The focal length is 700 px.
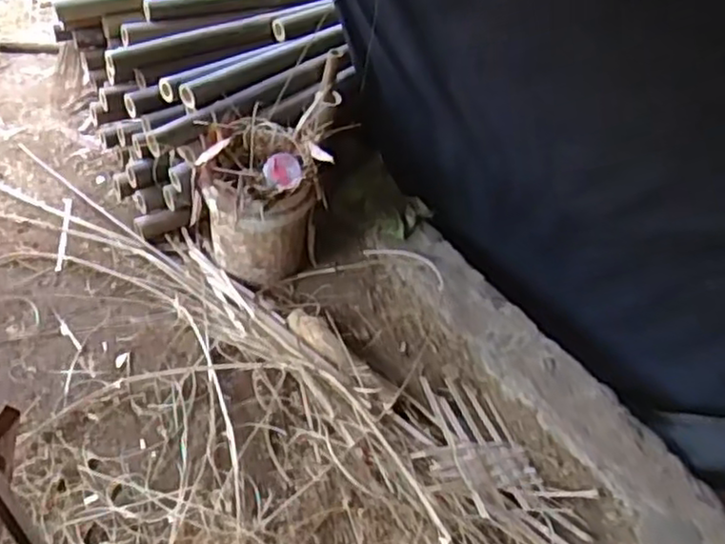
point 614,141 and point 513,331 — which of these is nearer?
point 614,141

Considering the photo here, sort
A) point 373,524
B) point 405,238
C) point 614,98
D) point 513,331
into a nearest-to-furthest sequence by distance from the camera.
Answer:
point 373,524, point 614,98, point 513,331, point 405,238

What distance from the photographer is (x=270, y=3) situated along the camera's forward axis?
211.7 centimetres

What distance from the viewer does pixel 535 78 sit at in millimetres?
1848

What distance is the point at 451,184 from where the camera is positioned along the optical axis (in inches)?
86.30

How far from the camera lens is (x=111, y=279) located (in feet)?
6.352

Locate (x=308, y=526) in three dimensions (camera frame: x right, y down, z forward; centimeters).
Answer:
(-12.2, 53.8, 155.4)

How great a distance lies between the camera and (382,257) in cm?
210.4

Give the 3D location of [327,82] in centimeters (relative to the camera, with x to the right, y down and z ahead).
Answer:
(-9.8, -52.3, 189.7)

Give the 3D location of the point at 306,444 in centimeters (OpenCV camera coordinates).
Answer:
(-13.6, 39.8, 167.5)

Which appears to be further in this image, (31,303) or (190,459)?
(31,303)

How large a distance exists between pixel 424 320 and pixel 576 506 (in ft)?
1.851

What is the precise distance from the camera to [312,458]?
1655mm

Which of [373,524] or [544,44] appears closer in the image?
[373,524]

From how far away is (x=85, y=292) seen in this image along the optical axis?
6.229 feet

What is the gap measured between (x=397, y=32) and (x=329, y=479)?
1.200 metres

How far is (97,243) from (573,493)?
1418mm

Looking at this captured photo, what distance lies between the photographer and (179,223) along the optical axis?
6.609 feet

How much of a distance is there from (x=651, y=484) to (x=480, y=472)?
14.72 inches

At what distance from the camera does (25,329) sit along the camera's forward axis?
1.797m

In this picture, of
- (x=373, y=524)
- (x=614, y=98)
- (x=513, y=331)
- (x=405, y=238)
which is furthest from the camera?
(x=405, y=238)

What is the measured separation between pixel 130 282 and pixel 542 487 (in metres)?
1.158

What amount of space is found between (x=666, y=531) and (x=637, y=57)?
1.023 meters
